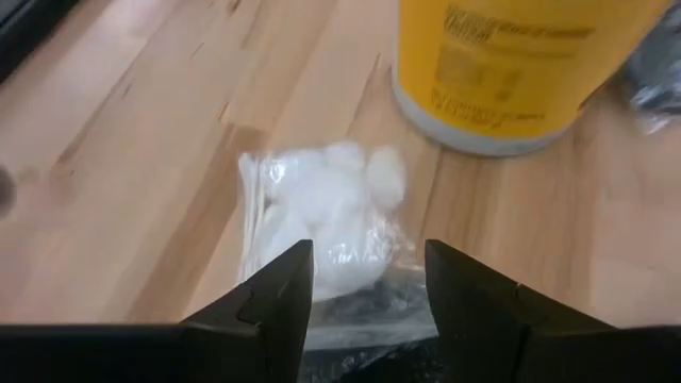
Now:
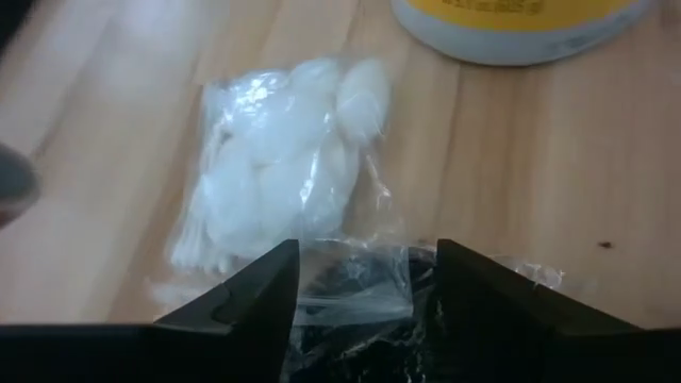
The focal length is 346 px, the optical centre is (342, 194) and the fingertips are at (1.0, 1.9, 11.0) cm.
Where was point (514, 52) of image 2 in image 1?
[480, 147]
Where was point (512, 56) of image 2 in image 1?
[478, 149]
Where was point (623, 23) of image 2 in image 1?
[549, 140]
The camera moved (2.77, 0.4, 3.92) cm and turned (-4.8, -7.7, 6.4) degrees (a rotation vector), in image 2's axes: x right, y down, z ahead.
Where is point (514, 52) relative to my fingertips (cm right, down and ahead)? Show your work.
Same point in image 1: (480, 147)
Lens distortion: small
With the camera's turn undone = (480, 147) rotated by (4.8, 7.7, -6.4) degrees = (532, 94)
Shift in y = 94 - 52 = 42 px
Pixels from centre = 94 - 194 = -100 px
Depth = (focal length · move down - pixels from centre · move ahead) / shift = (346 · 0.4 - (-100) · 3.92) / 42 = (138.4 - (-392)) / 42 = 530.4 / 42 = 12.6 cm
Right of the camera = (x - centre x) · depth / focal length = (514 - 342) · 12.6 / 346 = 6.3 cm
Down from the camera = (y - centre y) · depth / focal length = (52 - 194) · 12.6 / 346 = -5.2 cm
From the fingertips = (right, down, depth) - fingertips = (6.3, -5.2, 12.6) - (1.0, 1.9, 11.0) = (5.3, -7.1, 1.6) cm
If I closed now, would that point be between the fingertips? no
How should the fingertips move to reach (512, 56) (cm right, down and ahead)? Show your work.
Same point in image 1: (478, 149)
Lens distortion: small
With the camera's turn undone = (478, 149) rotated by (4.8, 7.7, -6.4) degrees = (530, 96)
Shift in y = 96 - 56 = 40 px
Pixels from centre = 96 - 194 = -98 px
Depth = (focal length · move down - pixels from centre · move ahead) / shift = (346 · 0.4 - (-98) · 3.92) / 40 = (138.4 - (-384.16)) / 40 = 522.56 / 40 = 13.1 cm
Right of the camera = (x - centre x) · depth / focal length = (512 - 342) · 13.1 / 346 = 6.4 cm
Down from the camera = (y - centre y) · depth / focal length = (56 - 194) · 13.1 / 346 = -5.2 cm
From the fingertips = (right, down, depth) - fingertips = (6.4, -5.2, 13.1) - (1.0, 1.9, 11.0) = (5.4, -7.1, 2.1) cm
If I closed now, would that point be between the fingertips? no
